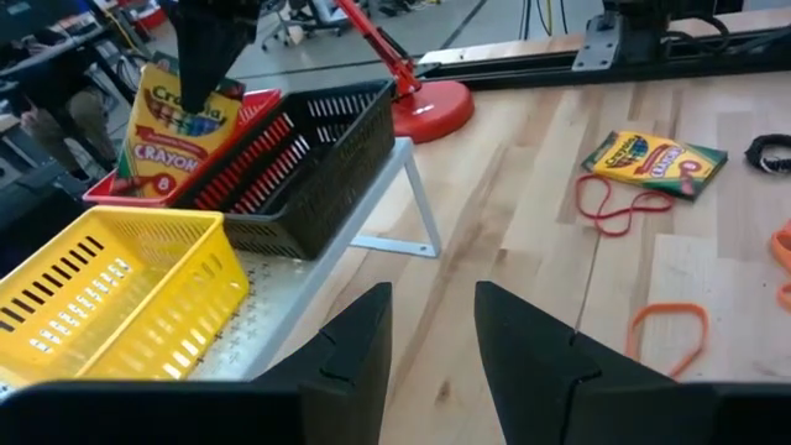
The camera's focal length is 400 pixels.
what's the side-to-side gap from the fingers to the yellow basket at pixel column 121, row 297
A. right: 219 millimetres B. left: 219 millimetres
B
Vertically, in the gripper's view, how far is the yellow basket at pixel column 121, row 297 from the jaws' center line?
A. up: 97 millimetres B. down: 97 millimetres
B
How much up-down offset separates the yellow-green crayon box at pixel column 174, row 137 from the TCP's approach line in the tool frame? Give it in millimetres.
up: 15 millimetres
State the distance between the gripper fingertips and the yellow crayon box at pixel column 669, row 166.
A. 393 millimetres B. 818 millimetres C. 567 millimetres D. 1178 millimetres
A
What distance along the pointing axis separates the jaws from the yellow basket at pixel column 121, row 297?
A. 317 millimetres B. 165 millimetres
B
How far do the fingertips need to slide left or right to match up with the yellow-green crayon box at pixel column 174, row 137?
A. left: 186 millimetres B. right: 186 millimetres
A
How far to go forward till I'm level with the yellow-green crayon box at pixel column 174, row 137?
A. 321 millimetres B. 148 millimetres C. 472 millimetres D. 218 millimetres
D
